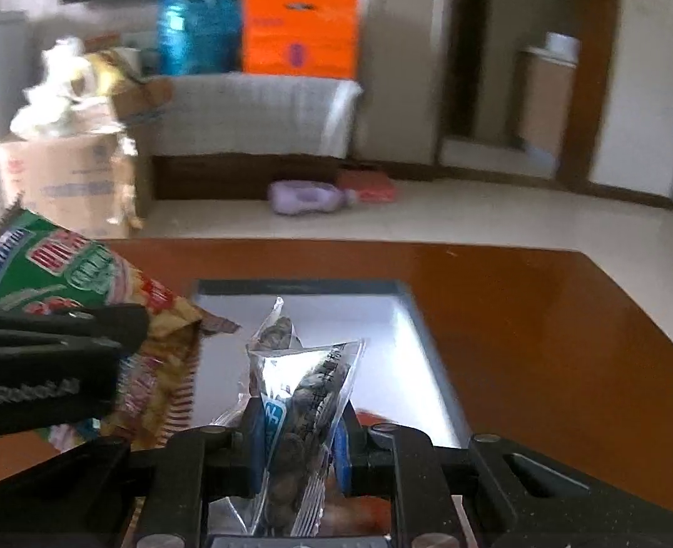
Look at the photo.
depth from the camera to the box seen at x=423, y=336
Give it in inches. 12.4 in.
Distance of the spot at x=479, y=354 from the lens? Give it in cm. 36.7 cm.
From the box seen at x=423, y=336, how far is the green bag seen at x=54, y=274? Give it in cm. 23.7 cm.
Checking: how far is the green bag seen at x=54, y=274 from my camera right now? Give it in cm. 14.7 cm.
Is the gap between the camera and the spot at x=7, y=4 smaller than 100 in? Yes.
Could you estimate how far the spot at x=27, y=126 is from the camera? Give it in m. 1.273 m.
